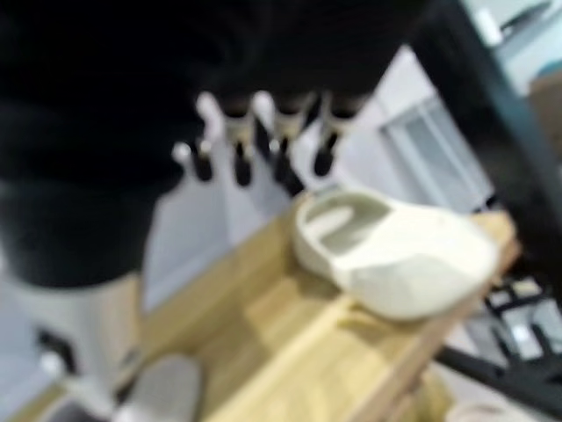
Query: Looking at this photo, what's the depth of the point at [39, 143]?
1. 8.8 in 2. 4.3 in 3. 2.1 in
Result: 3
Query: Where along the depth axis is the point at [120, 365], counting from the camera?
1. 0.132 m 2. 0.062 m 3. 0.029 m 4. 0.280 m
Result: 1
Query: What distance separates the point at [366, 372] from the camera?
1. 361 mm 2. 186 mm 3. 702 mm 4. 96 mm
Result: 2
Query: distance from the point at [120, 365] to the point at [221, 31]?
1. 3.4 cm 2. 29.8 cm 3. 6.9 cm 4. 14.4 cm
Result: 4
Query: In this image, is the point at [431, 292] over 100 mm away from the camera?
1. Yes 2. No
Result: 1
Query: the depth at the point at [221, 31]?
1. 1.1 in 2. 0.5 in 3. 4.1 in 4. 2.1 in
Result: 4
